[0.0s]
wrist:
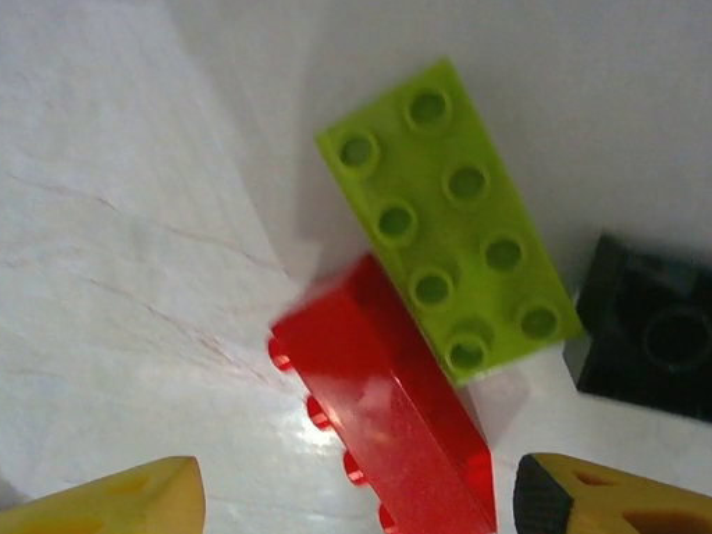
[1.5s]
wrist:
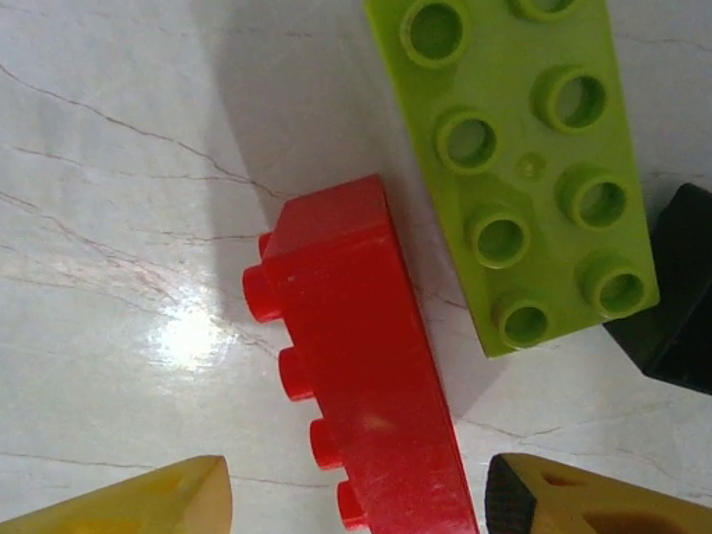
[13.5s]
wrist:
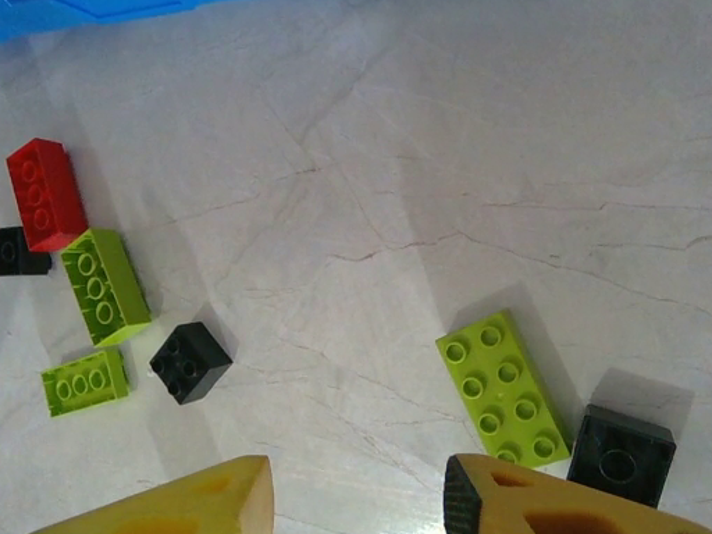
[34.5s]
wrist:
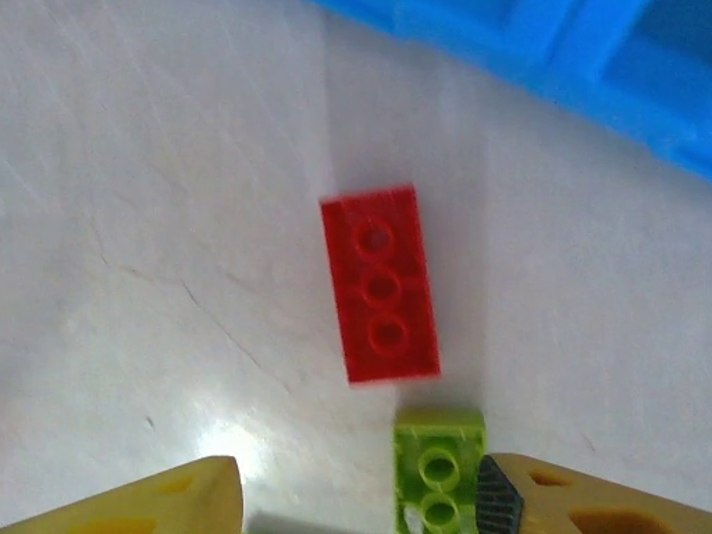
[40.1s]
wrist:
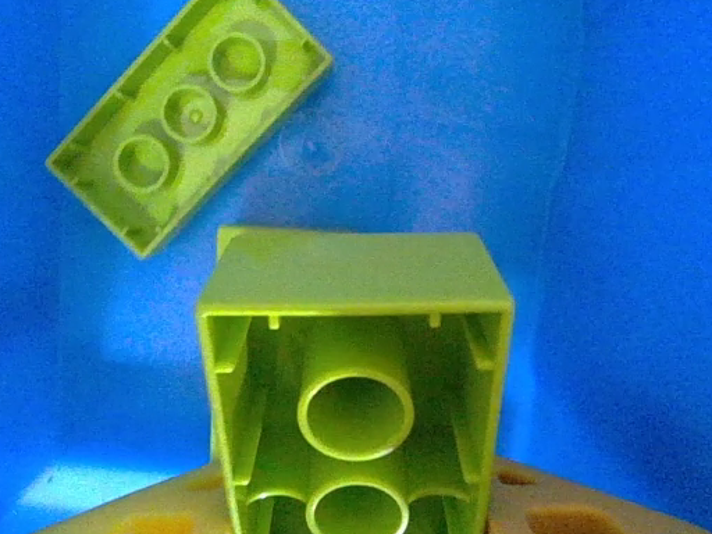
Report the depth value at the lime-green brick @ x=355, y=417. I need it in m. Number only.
0.07

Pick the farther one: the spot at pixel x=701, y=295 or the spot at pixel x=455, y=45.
spot at pixel x=455, y=45

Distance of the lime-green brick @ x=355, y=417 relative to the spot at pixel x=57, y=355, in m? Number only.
0.11

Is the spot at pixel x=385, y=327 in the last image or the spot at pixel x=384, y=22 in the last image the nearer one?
spot at pixel x=385, y=327 in the last image

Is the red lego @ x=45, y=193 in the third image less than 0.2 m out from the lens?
Nope.

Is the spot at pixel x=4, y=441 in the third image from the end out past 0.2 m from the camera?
Yep.

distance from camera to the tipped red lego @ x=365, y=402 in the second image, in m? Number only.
0.09

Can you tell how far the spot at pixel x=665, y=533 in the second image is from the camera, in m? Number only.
0.07

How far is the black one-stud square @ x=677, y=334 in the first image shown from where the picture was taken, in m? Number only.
0.11

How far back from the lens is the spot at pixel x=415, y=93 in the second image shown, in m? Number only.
0.08

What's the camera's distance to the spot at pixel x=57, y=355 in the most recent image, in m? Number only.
0.14

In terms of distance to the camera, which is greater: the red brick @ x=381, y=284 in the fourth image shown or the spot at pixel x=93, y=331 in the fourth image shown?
spot at pixel x=93, y=331 in the fourth image shown

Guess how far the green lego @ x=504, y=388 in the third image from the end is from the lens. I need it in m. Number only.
0.22

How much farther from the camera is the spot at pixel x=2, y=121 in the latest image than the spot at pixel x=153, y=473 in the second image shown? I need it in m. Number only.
0.04

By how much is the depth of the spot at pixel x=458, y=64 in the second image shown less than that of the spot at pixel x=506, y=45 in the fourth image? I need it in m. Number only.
0.06

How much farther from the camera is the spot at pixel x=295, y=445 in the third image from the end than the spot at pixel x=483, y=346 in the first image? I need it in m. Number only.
0.17

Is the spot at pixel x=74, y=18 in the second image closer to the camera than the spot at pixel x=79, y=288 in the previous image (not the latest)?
Yep.

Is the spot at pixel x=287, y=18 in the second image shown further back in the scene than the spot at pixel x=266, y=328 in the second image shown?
Nope.

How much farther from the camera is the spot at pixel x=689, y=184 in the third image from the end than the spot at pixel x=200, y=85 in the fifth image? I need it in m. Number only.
0.08

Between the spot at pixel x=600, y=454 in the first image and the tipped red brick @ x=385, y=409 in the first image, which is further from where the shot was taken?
spot at pixel x=600, y=454 in the first image

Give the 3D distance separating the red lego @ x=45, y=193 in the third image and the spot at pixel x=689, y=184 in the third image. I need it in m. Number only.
0.35

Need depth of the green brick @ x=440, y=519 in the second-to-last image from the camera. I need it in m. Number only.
0.19

